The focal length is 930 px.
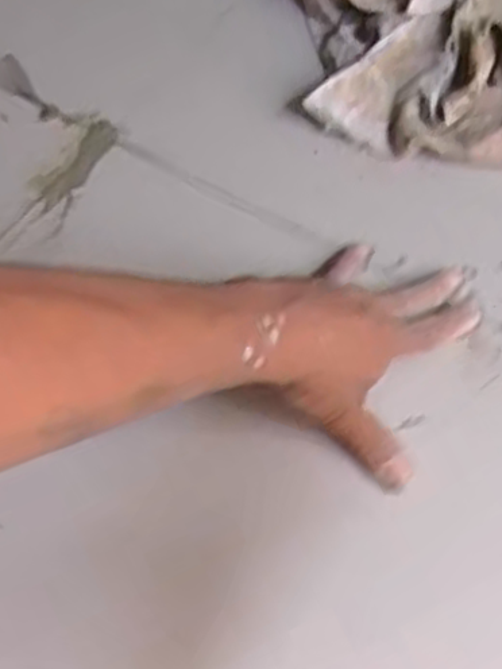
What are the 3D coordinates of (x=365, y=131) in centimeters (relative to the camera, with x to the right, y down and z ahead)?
(7.8, -13.6, 64.0)

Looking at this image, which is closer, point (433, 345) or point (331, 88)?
point (433, 345)

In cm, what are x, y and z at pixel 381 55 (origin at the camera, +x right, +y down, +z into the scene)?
(9.1, -19.2, 66.0)

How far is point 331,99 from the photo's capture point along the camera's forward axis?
0.640 metres

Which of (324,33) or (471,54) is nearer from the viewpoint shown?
(471,54)

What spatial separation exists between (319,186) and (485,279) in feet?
0.423

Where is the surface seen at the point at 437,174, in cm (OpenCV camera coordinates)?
(12.4, -10.5, 62.0)

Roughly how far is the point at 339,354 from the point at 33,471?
18.7 centimetres

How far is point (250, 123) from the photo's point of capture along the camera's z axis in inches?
26.08

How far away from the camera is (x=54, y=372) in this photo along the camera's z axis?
29.6 centimetres

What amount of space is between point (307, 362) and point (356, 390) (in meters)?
0.061

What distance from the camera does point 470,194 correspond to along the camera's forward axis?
60.7cm

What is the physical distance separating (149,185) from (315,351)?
26.4cm

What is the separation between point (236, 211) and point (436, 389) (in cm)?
19.3

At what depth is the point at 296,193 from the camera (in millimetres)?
629

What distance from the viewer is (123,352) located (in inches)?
12.70

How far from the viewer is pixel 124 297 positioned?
341 millimetres

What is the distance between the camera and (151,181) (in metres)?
0.639

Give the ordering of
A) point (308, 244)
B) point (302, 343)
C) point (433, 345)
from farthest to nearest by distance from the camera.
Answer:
point (308, 244) → point (433, 345) → point (302, 343)

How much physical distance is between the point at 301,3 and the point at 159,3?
0.469 feet

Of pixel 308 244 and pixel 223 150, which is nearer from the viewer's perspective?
pixel 308 244

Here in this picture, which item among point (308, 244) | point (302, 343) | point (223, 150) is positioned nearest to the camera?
point (302, 343)

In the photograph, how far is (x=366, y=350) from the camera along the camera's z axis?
46.2 cm
